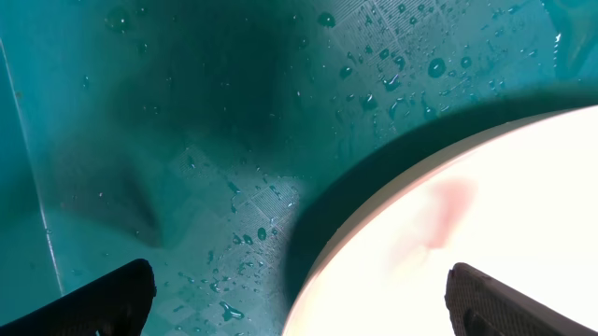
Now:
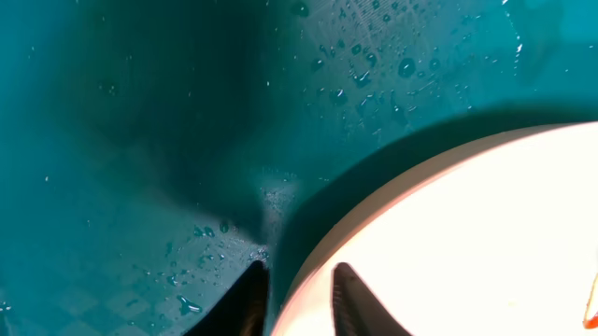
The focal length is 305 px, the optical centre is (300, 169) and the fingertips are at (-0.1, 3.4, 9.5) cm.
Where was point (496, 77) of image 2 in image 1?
[533, 70]
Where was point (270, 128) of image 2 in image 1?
[302, 137]
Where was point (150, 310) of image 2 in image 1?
[195, 315]
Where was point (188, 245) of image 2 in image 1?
[228, 253]
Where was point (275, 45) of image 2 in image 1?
[303, 56]
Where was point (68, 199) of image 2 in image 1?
[119, 211]
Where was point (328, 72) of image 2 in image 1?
[357, 78]
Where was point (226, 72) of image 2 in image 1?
[258, 86]
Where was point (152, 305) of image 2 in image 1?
[197, 311]
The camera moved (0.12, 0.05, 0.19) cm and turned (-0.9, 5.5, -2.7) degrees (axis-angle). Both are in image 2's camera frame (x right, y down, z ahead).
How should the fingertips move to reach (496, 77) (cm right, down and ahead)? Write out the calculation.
Same point in image 1: (533, 70)
Lens distortion: small
Without the rotation = (533, 70) rotated by (0.9, -5.5, 2.7) degrees = (495, 81)
Disparity in y = 81 - 77 = 4 px, too small to triangulate
Estimated depth ≈ 8.9 cm
Right of the camera = (x - centre x) * depth / focal length = (496 - 300) * 8.9 / 305 = 5.7 cm
Down from the camera = (y - centre y) * depth / focal length = (77 - 169) * 8.9 / 305 = -2.7 cm
From the fingertips = (right, down, depth) - fingertips = (5.7, -2.7, 8.9) - (-0.1, 3.4, 9.5) = (5.8, -6.1, -0.6) cm
Is that point where the fingertips would close? no
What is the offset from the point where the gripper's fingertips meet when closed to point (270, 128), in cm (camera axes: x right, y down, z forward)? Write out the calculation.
Same point in image 1: (302, 137)
Lens distortion: small
Without the rotation = (302, 137) rotated by (0.9, -5.5, 2.7) degrees = (274, 131)
Disparity in x = 274 - 270 = 4 px, too small to triangulate
Estimated depth ≈ 8.9 cm
Right of the camera = (x - centre x) * depth / focal length = (270 - 300) * 8.9 / 305 = -0.9 cm
Down from the camera = (y - centre y) * depth / focal length = (128 - 169) * 8.9 / 305 = -1.2 cm
From the fingertips = (right, down, depth) - fingertips = (-0.9, -1.2, 8.9) - (-0.1, 3.4, 9.5) = (-0.8, -4.6, -0.6) cm
Is that point where the fingertips would close? no
